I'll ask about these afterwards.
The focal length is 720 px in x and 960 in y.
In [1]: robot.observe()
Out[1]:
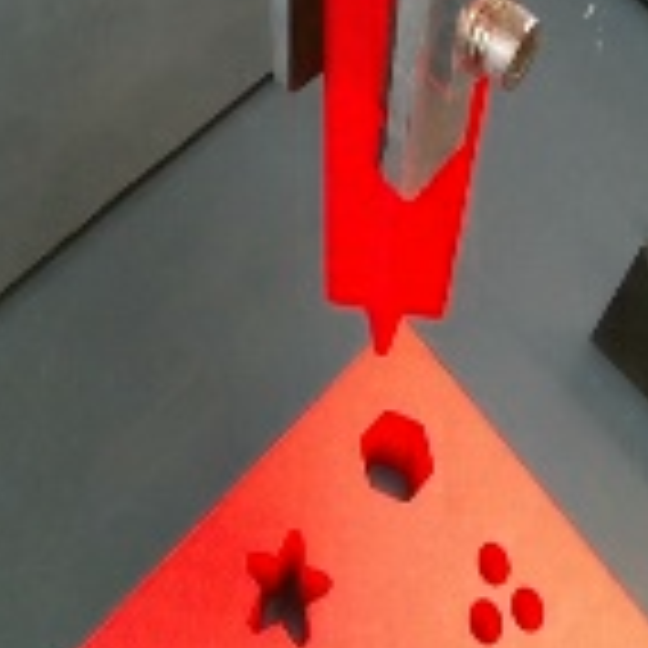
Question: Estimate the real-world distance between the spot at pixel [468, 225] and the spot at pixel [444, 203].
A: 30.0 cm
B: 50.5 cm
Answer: A

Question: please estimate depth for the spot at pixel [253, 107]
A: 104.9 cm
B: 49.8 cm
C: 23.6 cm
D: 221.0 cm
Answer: B

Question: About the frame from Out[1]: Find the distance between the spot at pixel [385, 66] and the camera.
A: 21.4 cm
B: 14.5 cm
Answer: B

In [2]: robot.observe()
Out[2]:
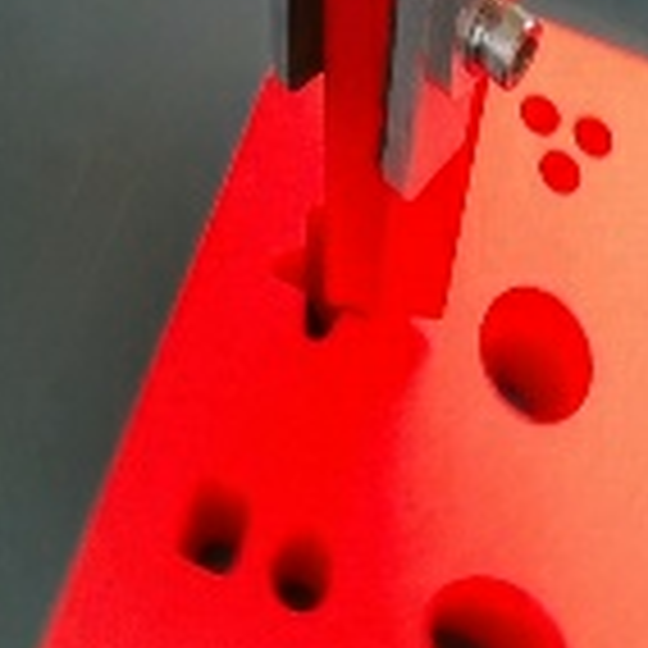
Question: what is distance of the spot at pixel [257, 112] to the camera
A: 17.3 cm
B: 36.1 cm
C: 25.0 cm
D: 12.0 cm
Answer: C

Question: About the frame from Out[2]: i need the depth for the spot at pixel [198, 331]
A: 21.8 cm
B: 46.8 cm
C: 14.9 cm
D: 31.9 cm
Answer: A

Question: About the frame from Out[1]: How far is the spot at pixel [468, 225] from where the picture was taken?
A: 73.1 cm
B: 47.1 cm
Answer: B

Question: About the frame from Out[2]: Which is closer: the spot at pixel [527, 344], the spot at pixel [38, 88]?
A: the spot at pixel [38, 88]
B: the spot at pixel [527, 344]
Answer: B

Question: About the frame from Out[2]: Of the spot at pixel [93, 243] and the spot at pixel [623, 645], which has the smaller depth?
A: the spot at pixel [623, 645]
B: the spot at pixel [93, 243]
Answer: A

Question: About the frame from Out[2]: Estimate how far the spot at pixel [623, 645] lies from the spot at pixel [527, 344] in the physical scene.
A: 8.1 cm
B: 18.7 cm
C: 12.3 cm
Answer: A

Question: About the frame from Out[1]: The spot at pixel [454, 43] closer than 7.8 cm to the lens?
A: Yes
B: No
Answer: B

